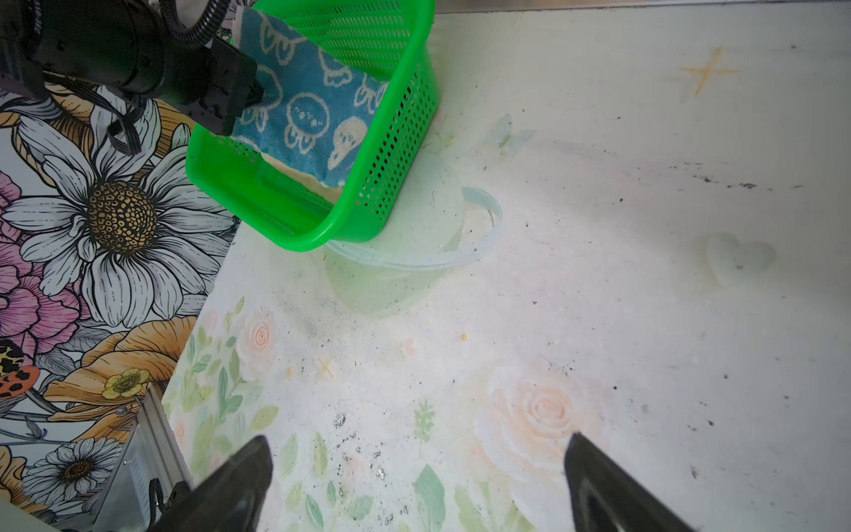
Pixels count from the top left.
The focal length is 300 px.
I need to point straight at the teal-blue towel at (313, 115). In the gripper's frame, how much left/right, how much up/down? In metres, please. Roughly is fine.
Left by 0.11 metres, up by 0.09 metres.
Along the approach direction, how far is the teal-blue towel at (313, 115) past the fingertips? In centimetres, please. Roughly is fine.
Approximately 32 centimetres.
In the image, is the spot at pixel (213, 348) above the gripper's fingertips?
Yes.
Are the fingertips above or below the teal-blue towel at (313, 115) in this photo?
Below.
